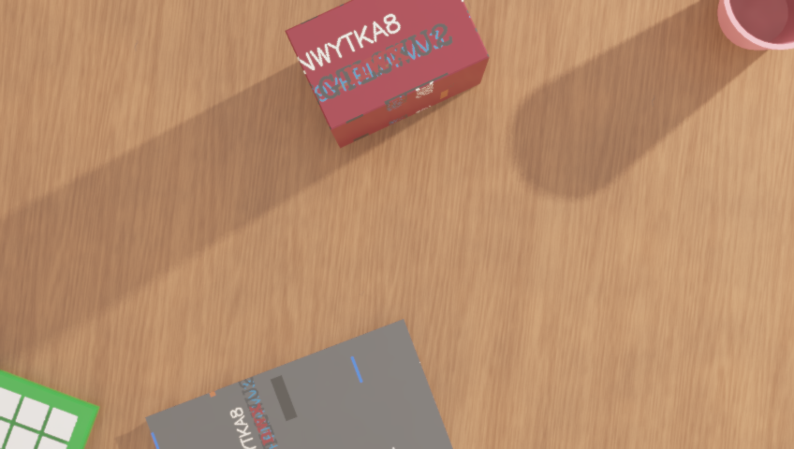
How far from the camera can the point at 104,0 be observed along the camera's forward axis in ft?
4.944

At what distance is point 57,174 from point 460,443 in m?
0.306

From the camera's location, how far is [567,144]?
4.931 ft

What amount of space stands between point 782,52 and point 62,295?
0.479 meters

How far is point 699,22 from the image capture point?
59.22 inches

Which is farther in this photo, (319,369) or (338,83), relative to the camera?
(319,369)

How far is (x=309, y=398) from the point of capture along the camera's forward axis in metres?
1.486

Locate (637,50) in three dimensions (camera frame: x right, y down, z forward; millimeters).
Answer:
(152, -110, 1504)

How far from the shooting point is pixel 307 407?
148.6cm

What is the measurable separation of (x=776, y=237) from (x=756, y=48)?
0.128m

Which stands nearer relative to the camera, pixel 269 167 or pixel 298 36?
pixel 298 36

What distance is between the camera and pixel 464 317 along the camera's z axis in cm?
150.1

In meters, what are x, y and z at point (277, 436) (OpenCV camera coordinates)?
(-0.074, 0.132, 1.486)

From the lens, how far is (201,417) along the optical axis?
4.876ft

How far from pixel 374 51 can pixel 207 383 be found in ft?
0.933

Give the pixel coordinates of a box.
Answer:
(387, 61)

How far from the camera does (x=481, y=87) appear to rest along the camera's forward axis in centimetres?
150.4
